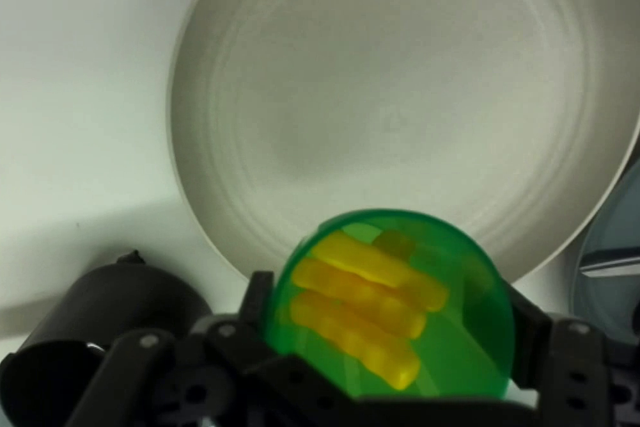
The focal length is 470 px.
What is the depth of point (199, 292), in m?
0.328
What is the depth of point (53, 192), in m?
0.295
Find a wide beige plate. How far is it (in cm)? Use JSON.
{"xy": [449, 109], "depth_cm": 27.4}
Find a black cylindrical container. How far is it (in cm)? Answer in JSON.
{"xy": [125, 296], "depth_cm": 26.7}
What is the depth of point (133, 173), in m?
0.290
